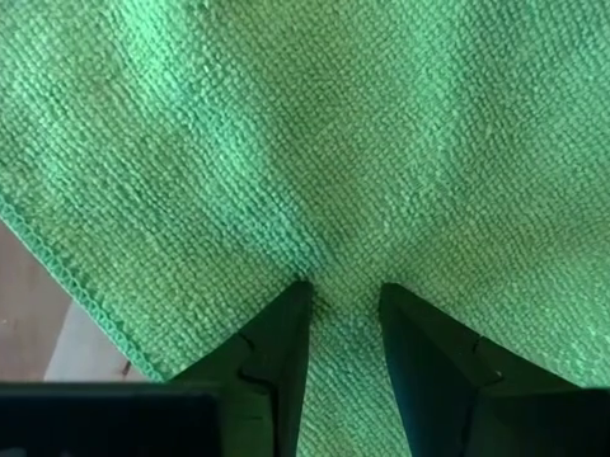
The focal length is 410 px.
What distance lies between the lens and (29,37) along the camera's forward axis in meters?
0.09

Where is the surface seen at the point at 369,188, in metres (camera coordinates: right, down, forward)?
(0.016, -0.010, 0.103)

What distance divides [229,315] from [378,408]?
4.9 centimetres

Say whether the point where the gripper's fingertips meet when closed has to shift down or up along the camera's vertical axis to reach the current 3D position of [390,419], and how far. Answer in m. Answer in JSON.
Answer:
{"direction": "down", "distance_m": 0.034}

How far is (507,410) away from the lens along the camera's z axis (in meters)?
0.05

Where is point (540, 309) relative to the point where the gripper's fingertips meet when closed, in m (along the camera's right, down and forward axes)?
(0.052, 0.002, 0.001)

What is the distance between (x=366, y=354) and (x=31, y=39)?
111mm

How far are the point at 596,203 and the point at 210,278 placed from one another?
10.3cm

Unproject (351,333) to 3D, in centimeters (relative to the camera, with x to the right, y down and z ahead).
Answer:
(1.2, 2.8, 10.9)

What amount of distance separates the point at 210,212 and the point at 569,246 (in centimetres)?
9.5

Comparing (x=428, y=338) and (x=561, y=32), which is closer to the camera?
(x=428, y=338)

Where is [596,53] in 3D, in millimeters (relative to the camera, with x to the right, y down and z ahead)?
(73, -44, 101)

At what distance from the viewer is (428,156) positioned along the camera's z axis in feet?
0.33

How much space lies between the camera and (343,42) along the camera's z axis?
0.322 ft

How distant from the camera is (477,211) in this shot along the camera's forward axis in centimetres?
10.5

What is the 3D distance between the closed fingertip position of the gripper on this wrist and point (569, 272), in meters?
0.06

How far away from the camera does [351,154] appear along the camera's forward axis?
102 mm

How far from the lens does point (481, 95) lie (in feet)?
0.33

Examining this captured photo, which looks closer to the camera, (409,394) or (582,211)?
(409,394)

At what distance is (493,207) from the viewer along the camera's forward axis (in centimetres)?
10.5

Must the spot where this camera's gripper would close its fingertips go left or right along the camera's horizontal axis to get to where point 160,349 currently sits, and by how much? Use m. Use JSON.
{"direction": "left", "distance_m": 0.049}

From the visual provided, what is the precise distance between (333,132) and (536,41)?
5.5 centimetres

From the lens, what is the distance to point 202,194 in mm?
100

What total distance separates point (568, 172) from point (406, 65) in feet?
0.17
